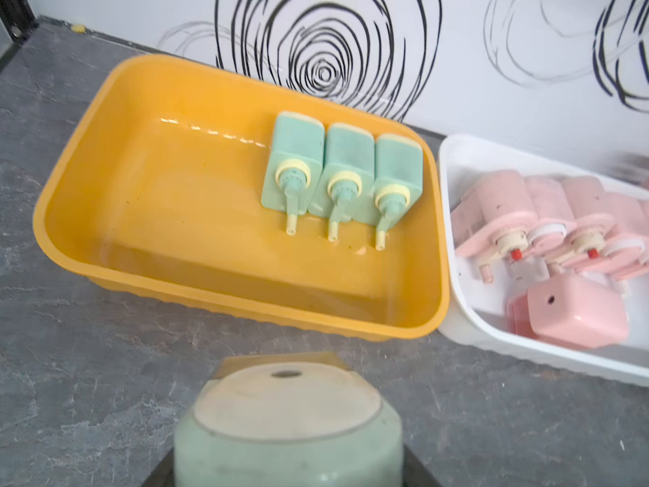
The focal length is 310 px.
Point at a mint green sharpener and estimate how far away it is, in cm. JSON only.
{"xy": [288, 462], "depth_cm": 6.0}
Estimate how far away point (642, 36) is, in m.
0.392
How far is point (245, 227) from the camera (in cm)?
34.7
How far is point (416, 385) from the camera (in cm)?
31.8
